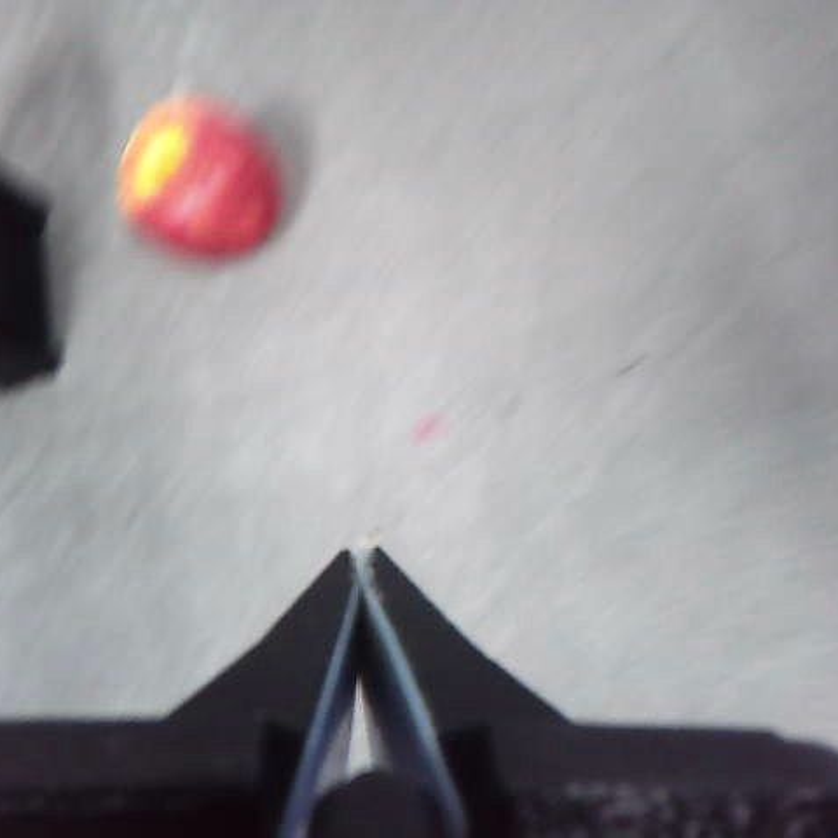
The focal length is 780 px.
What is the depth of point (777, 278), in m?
0.306
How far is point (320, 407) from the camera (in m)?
0.369
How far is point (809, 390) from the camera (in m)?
0.291
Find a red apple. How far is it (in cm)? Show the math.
Location: (198, 175)
Endpoints: (127, 142), (278, 218)
Size in pixels = √((278 − 127)² + (218 − 142)²) = 169 px
Actual size ≈ 7.8 cm
Distance from the camera = focal length × actual size ÷ size in pixels = 780 × 7.8 ÷ 169 = 36.0 cm
